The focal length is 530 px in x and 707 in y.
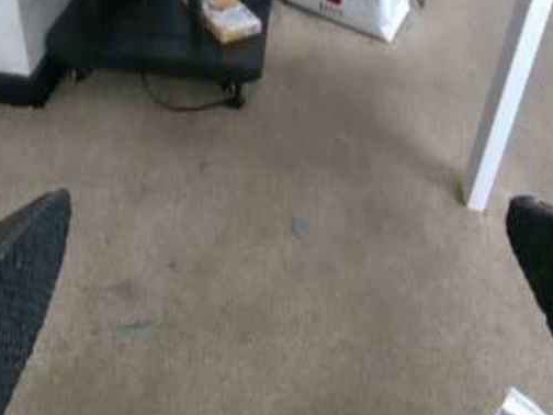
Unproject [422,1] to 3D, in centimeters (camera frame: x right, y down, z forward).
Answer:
(39.4, -41.8, 145.3)

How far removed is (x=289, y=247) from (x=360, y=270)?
109 millimetres

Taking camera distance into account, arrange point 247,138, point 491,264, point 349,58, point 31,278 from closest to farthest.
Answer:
point 31,278 → point 491,264 → point 247,138 → point 349,58

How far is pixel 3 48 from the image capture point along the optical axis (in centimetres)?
92.8

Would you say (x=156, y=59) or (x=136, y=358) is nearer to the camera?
(x=136, y=358)

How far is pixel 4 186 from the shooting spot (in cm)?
83.7

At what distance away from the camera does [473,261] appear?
2.719 ft

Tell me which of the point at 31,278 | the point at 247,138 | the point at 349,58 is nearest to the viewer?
the point at 31,278

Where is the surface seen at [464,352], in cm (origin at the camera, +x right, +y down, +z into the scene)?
(24.4, 14.2, 71.5)

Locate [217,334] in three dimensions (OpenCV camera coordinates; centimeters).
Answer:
(-7.8, 12.4, 69.7)

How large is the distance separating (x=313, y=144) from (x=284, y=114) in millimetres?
89

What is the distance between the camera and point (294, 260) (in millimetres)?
800

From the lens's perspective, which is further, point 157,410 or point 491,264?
point 491,264

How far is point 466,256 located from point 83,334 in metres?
0.566

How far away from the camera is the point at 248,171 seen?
0.922 meters

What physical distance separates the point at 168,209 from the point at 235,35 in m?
0.333

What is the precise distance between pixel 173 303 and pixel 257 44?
47.4cm

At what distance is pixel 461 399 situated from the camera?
2.196 ft

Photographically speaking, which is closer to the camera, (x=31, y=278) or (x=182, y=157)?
(x=31, y=278)

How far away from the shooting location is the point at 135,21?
1.062 meters

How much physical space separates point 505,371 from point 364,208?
0.285 metres

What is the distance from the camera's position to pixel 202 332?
69.8 cm

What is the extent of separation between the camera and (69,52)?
3.256 feet
